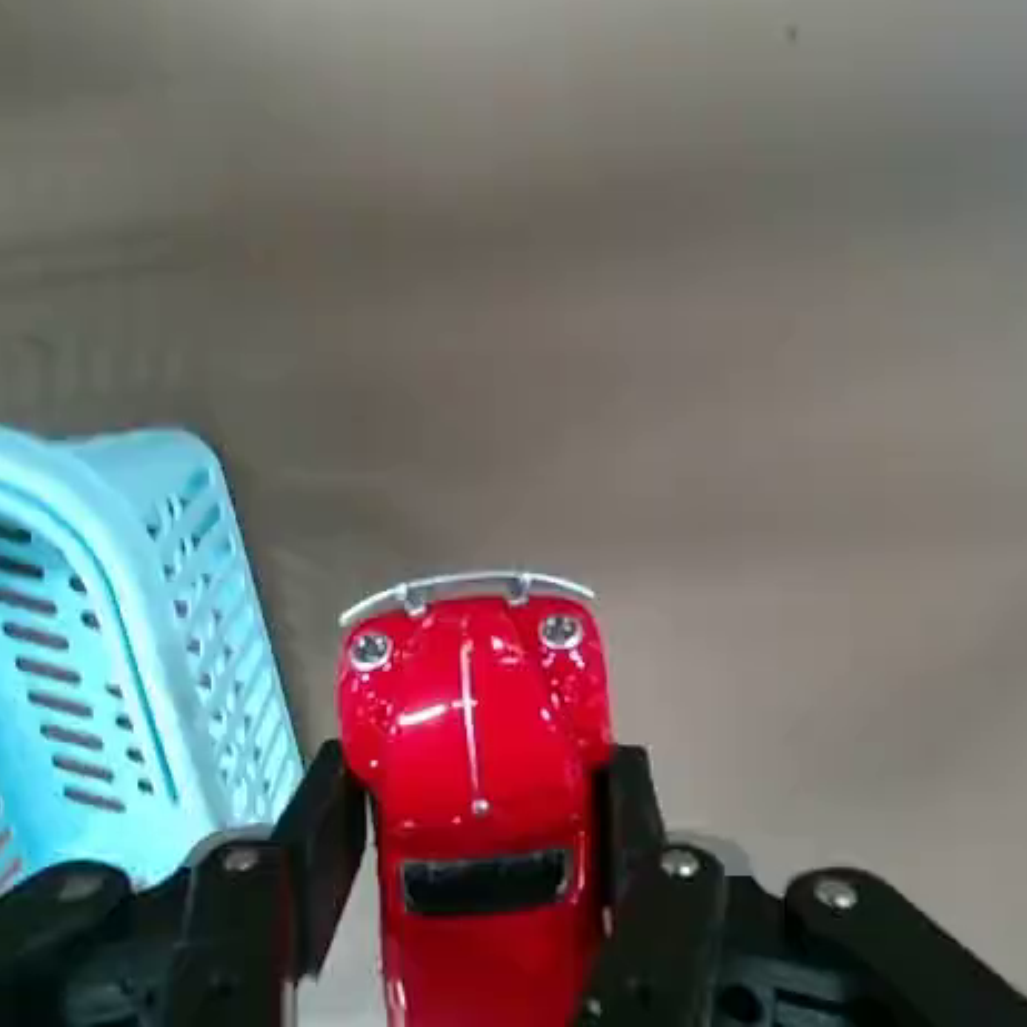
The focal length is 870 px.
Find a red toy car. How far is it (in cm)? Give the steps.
Position in the image: (487, 785)
Edges: (372, 800), (594, 800)
Span in the image = 594 - 372 = 222 px
Real span ~ 3.4 cm
Distance = focal length * real span / span in the image = 870 * 3.4 / 222 = 13.3 cm
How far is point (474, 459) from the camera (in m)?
0.452
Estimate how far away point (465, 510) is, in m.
0.461
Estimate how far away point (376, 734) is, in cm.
13.2
